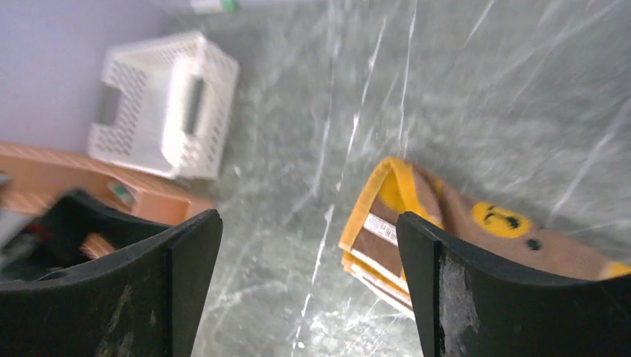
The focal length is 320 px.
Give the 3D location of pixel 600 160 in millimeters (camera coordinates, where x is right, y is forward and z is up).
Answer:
(231, 265, 14)

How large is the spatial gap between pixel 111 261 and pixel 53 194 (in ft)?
2.022

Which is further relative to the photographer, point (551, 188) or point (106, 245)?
point (106, 245)

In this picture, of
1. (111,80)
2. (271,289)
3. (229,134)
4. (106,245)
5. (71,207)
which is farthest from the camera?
(111,80)

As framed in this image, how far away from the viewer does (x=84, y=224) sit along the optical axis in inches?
12.70

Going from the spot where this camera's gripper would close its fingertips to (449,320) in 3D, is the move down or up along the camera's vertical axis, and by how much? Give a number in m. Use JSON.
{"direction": "down", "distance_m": 0.021}

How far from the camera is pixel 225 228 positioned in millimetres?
493

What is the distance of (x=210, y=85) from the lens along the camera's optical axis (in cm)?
47.3

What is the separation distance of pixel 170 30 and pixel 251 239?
1.606 ft

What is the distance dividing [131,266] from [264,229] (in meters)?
0.375

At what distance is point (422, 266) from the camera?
0.364 ft

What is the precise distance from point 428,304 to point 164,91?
66.2cm

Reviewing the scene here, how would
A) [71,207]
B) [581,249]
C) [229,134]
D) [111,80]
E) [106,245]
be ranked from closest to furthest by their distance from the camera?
[581,249]
[71,207]
[106,245]
[229,134]
[111,80]

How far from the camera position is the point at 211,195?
1.706ft

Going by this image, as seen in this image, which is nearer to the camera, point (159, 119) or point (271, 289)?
point (271, 289)

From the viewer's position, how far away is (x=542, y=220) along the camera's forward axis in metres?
0.281

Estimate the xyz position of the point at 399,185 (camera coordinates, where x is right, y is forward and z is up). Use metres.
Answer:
(0.072, 0.298, -0.008)

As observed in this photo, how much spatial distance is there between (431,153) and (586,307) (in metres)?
0.308

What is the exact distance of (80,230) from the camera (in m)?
0.317

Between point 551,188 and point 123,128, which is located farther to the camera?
point 123,128

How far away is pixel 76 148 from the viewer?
62.3 cm

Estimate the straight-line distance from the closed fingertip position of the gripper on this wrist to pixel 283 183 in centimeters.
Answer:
29.8

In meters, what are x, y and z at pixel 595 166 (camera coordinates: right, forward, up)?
(0.228, 0.266, 0.009)

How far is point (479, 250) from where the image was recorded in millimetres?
93

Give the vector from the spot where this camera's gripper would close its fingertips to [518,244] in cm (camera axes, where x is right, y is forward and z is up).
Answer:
(16.8, 11.4, -3.7)

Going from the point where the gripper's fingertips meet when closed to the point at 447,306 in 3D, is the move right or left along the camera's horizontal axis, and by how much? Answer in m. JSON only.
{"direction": "right", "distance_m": 0.041}

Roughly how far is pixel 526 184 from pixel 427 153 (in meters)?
0.096
